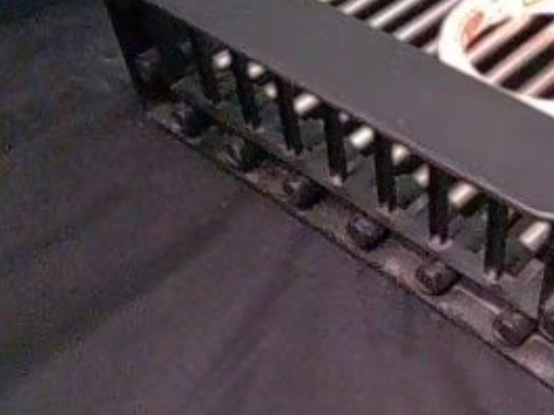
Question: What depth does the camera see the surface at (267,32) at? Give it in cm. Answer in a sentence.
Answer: The surface at (267,32) sits 24.3 centimeters from the camera.

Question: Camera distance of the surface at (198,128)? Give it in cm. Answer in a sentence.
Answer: The surface at (198,128) sits 34.9 centimeters from the camera.

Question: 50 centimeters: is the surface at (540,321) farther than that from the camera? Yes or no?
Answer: no

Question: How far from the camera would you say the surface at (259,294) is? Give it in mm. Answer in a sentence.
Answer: The estimated depth of the surface at (259,294) from the camera is 288 millimeters.

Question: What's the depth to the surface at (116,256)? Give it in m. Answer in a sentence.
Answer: Relative to the camera, the surface at (116,256) sits at a depth of 0.312 meters.

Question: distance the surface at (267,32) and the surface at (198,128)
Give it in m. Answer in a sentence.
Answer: The distance separating the surface at (267,32) and the surface at (198,128) is roughly 0.111 meters.

